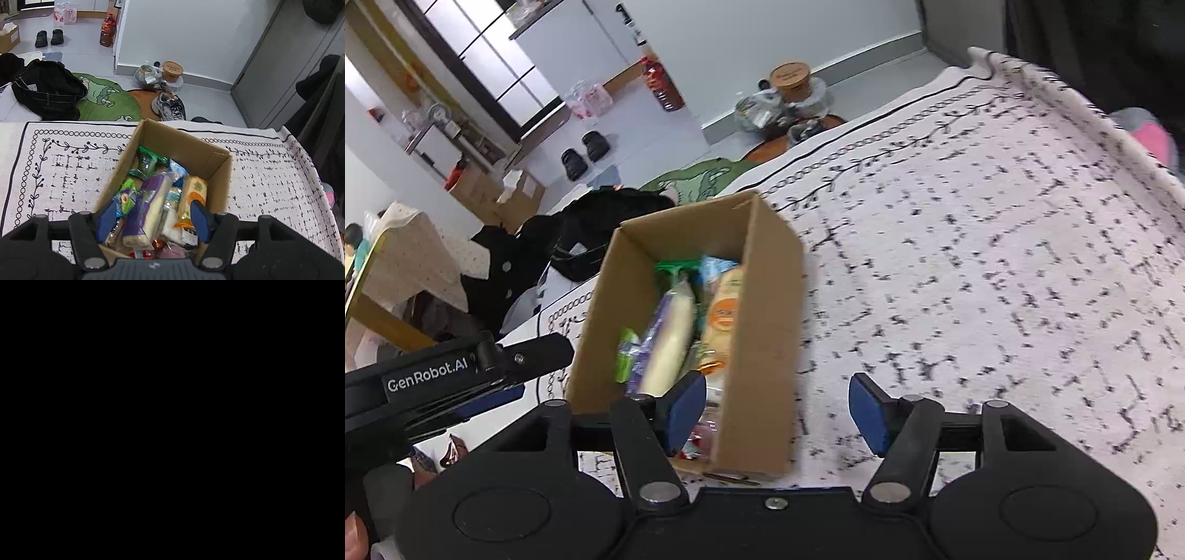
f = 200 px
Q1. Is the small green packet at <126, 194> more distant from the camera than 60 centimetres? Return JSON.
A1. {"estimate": false}

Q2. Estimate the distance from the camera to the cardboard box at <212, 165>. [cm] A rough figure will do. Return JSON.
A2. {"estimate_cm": 34}

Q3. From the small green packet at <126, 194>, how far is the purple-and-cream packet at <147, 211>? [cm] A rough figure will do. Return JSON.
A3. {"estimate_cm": 4}

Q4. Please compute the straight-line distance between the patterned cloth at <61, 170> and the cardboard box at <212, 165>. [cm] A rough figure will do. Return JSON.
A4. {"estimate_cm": 26}

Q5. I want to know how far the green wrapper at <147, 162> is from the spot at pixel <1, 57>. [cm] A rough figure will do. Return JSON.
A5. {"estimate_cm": 133}

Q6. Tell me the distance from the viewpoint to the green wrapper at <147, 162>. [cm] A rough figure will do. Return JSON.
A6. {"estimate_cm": 34}

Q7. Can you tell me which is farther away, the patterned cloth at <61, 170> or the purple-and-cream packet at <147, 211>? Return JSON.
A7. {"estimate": "patterned cloth"}

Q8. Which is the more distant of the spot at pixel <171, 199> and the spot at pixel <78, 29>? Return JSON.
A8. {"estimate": "spot at pixel <78, 29>"}

